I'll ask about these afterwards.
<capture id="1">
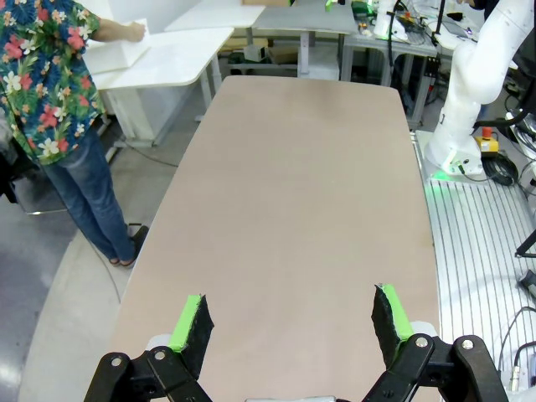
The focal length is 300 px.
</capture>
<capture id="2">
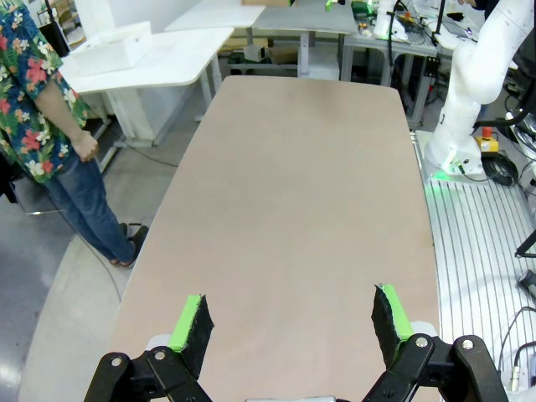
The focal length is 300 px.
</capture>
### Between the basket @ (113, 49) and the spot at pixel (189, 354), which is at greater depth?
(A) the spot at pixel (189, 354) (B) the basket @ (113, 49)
B

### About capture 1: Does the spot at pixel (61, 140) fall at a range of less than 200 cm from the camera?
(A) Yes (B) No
A

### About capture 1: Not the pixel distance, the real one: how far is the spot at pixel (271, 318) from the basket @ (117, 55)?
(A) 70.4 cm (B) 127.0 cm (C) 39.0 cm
B

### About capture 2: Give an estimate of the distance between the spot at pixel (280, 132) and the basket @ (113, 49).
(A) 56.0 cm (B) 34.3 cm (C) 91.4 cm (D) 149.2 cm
C

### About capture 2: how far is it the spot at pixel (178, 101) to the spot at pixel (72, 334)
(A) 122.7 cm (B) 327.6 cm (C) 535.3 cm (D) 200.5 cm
D

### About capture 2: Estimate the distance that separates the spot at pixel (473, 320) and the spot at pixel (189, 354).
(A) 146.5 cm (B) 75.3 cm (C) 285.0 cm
B

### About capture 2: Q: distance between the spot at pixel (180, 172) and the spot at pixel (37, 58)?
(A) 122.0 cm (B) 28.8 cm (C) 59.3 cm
C

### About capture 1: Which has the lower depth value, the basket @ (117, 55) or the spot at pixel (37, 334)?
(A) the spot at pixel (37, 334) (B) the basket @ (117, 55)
B

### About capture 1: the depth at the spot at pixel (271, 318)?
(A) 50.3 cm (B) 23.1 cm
A

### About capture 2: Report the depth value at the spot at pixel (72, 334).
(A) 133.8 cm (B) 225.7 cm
A

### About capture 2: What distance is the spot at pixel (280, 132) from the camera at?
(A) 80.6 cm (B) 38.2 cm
A

